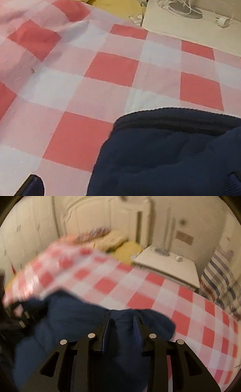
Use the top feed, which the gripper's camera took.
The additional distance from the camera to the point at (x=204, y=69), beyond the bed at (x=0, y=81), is 10.3 cm.
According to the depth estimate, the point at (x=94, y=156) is 19.5 cm from the camera.
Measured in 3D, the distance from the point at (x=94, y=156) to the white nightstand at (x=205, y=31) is 78.2 cm.
